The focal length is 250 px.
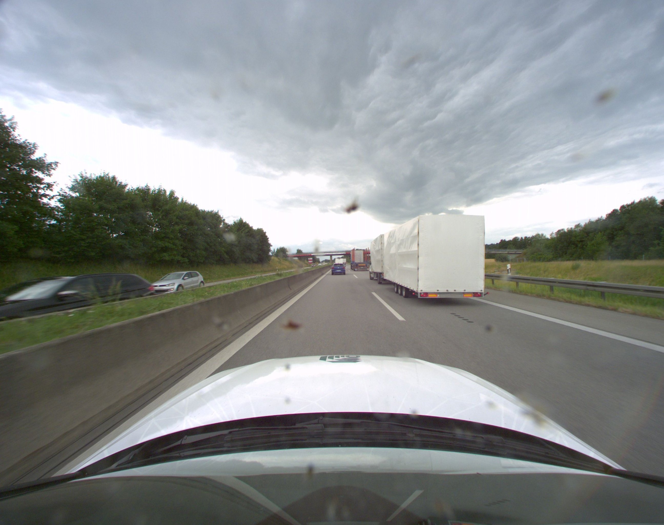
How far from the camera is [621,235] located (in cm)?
5433

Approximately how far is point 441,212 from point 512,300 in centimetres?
481

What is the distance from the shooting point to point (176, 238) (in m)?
32.4

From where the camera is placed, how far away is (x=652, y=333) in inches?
193

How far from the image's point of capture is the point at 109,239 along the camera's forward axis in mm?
22619

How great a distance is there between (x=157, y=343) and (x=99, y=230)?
25.8 meters

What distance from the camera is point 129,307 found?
4595 millimetres

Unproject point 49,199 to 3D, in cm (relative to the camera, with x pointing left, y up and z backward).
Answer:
(2118, 449, -1831)

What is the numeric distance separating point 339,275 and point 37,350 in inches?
1030

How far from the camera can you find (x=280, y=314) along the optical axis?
747 centimetres

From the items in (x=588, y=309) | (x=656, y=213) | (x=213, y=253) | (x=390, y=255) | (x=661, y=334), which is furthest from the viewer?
(x=656, y=213)

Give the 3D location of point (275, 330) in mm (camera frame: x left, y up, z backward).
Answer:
(1416, -1576, -5742)

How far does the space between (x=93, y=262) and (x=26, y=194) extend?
25.0ft

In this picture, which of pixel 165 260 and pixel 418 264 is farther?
pixel 165 260

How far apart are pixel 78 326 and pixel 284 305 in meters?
6.09

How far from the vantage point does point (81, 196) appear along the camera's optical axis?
2142cm

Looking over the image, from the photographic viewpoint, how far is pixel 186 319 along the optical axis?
415 cm

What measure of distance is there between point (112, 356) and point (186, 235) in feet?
122

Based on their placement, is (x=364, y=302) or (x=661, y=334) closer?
(x=661, y=334)

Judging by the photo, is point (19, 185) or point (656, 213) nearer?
point (19, 185)

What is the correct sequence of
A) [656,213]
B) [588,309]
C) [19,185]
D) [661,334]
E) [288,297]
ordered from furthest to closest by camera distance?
[656,213] > [19,185] > [288,297] > [588,309] > [661,334]

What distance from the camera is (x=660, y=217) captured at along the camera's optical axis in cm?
4875

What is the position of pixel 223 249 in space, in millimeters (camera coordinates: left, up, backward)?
(20189, 2003, -44372)
